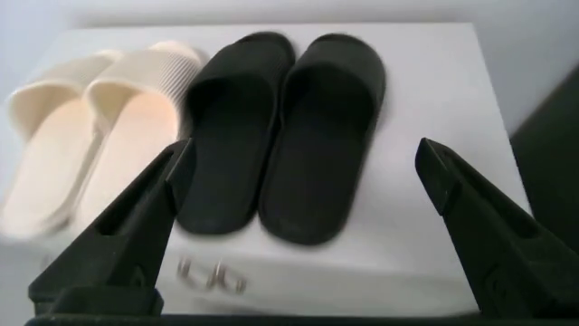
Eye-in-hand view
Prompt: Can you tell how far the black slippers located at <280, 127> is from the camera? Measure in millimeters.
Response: 335 millimeters

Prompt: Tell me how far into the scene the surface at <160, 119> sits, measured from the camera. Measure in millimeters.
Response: 353 millimeters

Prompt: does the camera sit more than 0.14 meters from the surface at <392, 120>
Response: yes

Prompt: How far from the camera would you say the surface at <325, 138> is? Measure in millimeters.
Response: 316 millimeters

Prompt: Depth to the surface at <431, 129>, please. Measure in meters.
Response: 0.319 meters

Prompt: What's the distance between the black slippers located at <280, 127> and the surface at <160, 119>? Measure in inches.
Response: 5.8 inches

